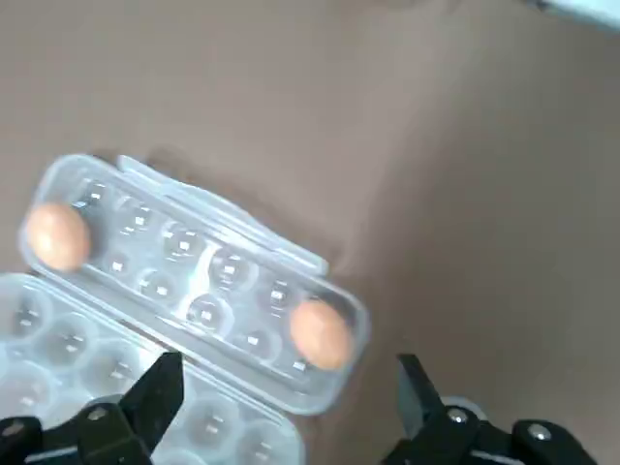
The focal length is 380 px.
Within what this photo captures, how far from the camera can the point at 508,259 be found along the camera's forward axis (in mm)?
307

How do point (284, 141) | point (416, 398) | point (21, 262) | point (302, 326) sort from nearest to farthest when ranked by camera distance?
point (416, 398) < point (302, 326) < point (284, 141) < point (21, 262)

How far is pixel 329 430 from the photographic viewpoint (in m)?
0.32

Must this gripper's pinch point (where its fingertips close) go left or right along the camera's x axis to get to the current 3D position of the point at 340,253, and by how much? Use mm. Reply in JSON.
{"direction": "right", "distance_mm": 33}

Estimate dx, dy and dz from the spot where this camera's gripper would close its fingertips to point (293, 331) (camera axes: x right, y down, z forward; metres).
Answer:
(-0.006, 0.024, 0.142)

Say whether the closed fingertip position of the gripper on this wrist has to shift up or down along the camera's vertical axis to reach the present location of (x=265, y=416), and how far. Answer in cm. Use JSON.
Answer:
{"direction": "down", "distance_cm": 10.0}

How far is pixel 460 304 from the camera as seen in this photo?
31.1cm

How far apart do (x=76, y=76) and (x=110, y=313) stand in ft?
0.70

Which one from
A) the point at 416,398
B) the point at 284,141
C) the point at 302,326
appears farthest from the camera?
the point at 284,141

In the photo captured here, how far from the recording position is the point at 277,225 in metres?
0.32

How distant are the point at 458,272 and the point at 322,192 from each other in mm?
132

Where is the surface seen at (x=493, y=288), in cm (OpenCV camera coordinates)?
(15.0, 4.2, 30.9)

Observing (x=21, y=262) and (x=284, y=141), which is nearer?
(x=284, y=141)

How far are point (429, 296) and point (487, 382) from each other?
86 millimetres

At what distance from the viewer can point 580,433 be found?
1.002ft

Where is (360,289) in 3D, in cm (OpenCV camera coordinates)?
(4.1, 4.3, 31.7)

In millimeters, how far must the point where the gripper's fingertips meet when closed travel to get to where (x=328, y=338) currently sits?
133

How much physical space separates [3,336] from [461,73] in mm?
442

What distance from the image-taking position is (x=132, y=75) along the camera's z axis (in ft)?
1.07

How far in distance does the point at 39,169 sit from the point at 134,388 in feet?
1.04

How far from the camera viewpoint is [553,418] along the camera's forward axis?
1.006 feet

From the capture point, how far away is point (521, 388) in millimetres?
308

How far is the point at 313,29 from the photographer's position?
0.32 meters

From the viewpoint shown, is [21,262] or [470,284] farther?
[21,262]

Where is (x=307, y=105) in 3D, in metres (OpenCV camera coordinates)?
(-0.003, -0.112, 0.317)

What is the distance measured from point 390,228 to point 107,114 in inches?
10.54

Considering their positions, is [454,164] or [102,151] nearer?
[454,164]
